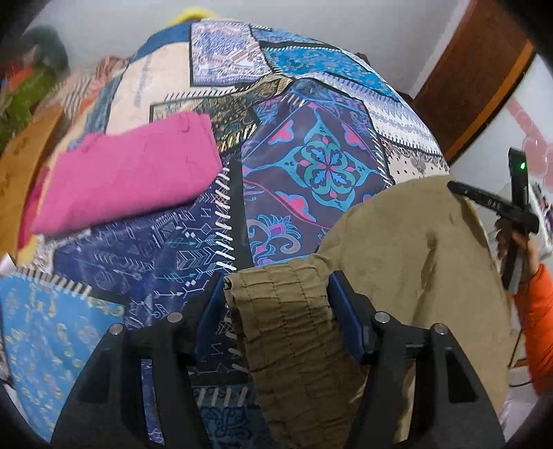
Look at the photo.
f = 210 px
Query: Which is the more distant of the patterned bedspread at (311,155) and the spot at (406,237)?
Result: the patterned bedspread at (311,155)
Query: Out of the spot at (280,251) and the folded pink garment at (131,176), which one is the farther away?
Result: the folded pink garment at (131,176)
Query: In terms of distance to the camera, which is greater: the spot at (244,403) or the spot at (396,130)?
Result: the spot at (396,130)
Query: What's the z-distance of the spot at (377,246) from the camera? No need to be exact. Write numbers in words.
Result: fourteen centimetres
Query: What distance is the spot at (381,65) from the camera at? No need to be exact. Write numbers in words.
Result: one hundred thirty-three centimetres
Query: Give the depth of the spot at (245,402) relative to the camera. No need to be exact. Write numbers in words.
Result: nine centimetres
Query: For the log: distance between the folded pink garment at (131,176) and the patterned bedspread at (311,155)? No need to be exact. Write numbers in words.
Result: nineteen centimetres
